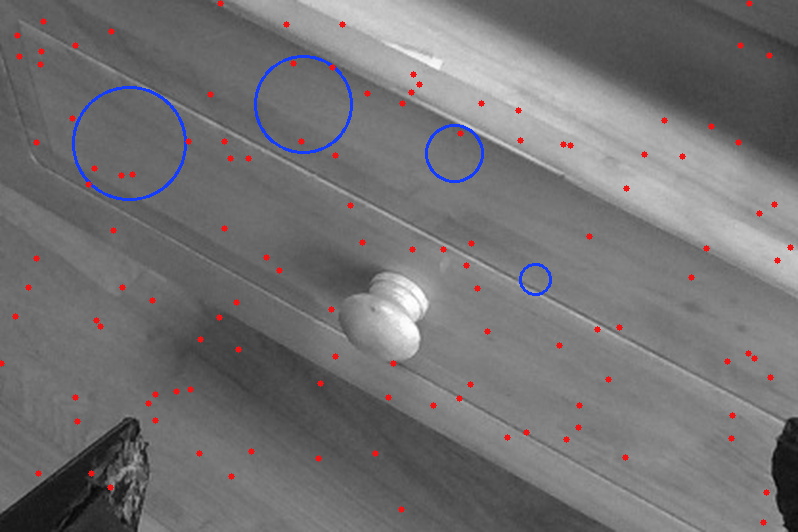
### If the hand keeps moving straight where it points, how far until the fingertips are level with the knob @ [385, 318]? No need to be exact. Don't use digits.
ten centimetres

